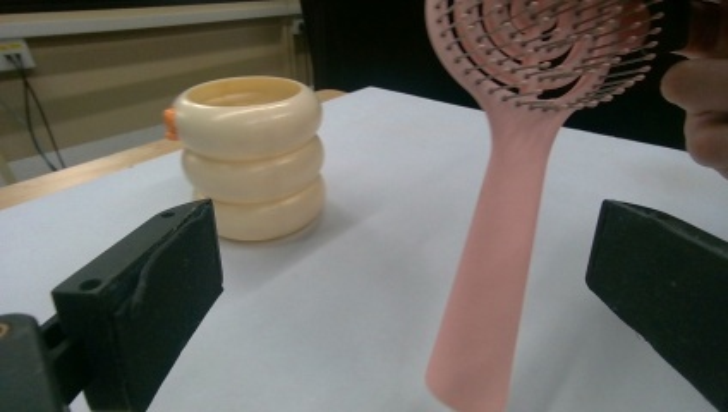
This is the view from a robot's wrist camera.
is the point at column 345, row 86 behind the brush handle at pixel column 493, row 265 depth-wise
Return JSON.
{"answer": true}
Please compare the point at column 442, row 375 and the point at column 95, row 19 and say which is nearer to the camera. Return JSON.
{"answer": "point at column 442, row 375"}
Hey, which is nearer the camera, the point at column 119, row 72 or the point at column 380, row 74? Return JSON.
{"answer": "point at column 380, row 74"}
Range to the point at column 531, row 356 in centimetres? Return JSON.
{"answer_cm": 19.3}
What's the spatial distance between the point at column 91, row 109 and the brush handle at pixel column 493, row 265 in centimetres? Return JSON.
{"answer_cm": 157.0}
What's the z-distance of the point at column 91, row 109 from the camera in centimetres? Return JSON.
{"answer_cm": 129.2}
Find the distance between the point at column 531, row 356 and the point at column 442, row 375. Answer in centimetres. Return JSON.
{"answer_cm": 8.4}
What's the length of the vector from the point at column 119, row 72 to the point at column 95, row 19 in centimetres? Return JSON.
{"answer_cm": 17.7}
